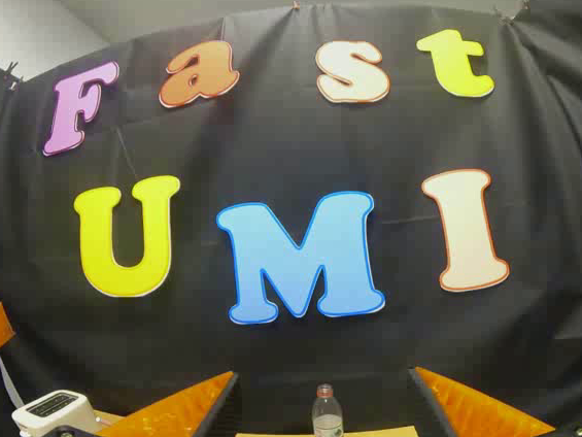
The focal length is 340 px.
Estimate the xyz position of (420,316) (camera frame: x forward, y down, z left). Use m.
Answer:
(0.657, 0.244, -0.284)

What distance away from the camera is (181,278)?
748mm

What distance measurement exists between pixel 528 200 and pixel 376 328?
0.51 metres

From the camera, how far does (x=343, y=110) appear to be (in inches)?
30.21

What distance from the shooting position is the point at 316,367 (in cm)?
67.8

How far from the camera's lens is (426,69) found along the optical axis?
2.500ft

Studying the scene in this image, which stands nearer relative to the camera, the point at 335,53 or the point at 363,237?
the point at 363,237

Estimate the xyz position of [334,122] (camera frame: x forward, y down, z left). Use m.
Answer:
(0.765, -0.265, -0.101)

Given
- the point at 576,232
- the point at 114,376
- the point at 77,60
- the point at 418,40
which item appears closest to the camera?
the point at 576,232

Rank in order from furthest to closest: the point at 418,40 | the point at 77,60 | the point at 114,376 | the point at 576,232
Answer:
the point at 77,60 → the point at 418,40 → the point at 114,376 → the point at 576,232

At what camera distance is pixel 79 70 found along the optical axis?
2.911ft

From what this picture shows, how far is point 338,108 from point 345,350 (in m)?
0.65

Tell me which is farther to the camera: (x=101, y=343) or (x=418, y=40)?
(x=418, y=40)

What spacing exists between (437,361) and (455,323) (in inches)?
4.29

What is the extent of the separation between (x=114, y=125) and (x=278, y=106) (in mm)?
463

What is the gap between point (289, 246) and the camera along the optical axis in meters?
0.73

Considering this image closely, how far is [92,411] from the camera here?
55.9 cm

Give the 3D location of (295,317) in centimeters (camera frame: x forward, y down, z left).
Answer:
(70.5, 25.0, -0.7)

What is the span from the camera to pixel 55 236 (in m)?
0.75

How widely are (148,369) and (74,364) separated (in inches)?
9.90

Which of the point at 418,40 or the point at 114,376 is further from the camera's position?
the point at 418,40

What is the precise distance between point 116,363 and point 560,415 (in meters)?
1.16

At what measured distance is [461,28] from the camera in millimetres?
778
